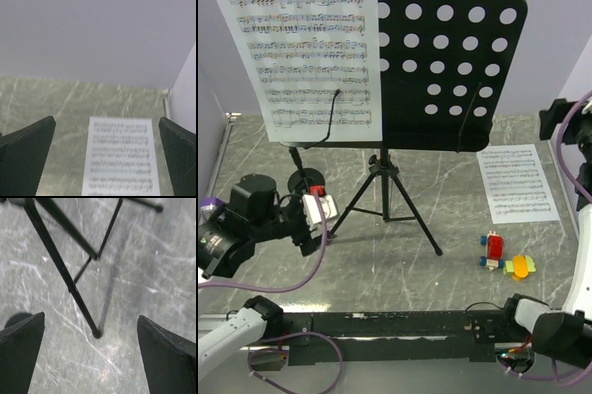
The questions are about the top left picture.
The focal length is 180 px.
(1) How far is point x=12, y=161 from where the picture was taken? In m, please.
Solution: 0.091m
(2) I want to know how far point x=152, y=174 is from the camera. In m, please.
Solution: 0.498m
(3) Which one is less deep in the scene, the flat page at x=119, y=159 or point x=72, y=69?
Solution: the flat page at x=119, y=159
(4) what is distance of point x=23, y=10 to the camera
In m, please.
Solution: 0.516m
